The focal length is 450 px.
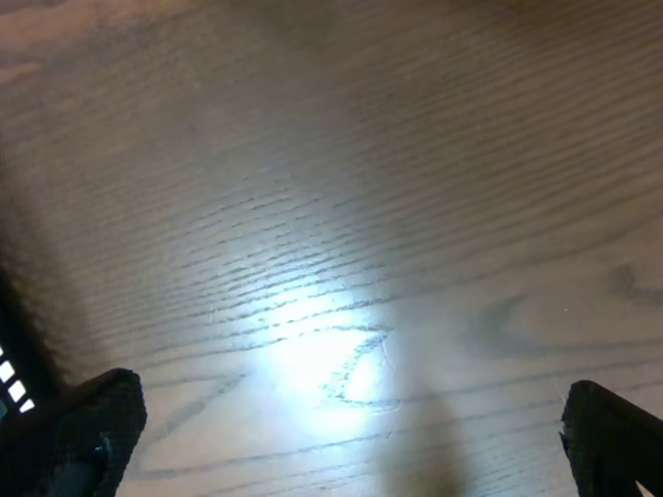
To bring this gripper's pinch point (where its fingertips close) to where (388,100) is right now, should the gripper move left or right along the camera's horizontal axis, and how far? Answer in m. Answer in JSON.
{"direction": "right", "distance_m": 0.023}

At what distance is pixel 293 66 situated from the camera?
202 millimetres

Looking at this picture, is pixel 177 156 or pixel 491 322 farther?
pixel 491 322

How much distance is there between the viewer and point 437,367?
0.255 metres

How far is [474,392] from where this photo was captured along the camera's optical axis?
26.0 centimetres

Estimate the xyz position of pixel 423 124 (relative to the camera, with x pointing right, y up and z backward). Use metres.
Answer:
(0.043, 0.058, -0.209)

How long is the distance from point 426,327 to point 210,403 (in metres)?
0.134

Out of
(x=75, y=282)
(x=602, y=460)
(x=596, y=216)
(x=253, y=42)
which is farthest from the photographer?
(x=75, y=282)

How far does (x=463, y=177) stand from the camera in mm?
217

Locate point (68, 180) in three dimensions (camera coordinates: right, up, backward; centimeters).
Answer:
(-12.9, 3.4, -22.4)

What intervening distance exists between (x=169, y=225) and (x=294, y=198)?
0.066 meters

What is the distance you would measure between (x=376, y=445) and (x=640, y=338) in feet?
0.542

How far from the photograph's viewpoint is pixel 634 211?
0.719ft

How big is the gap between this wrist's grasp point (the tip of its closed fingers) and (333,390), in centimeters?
17.4

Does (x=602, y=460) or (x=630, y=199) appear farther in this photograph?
(x=630, y=199)

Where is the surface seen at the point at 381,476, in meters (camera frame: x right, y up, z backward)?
(0.032, -0.145, -0.283)

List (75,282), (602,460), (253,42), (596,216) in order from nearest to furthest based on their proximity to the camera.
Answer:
(602,460)
(253,42)
(596,216)
(75,282)

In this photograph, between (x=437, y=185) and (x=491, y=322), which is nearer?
(x=437, y=185)

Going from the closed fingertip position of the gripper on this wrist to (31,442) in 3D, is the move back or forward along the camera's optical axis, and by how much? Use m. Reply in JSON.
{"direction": "back", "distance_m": 0.025}

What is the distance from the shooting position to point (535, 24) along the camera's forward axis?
0.631ft

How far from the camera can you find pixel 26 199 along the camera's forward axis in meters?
0.228

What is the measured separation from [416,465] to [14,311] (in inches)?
9.84

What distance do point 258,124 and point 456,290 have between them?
132mm

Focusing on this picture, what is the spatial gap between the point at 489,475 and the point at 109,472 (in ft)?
0.856

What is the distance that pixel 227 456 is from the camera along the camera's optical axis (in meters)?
0.281

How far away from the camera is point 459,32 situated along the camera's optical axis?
0.638 feet

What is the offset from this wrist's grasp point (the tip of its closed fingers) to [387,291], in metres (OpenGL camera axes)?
(0.026, 0.011, -0.144)
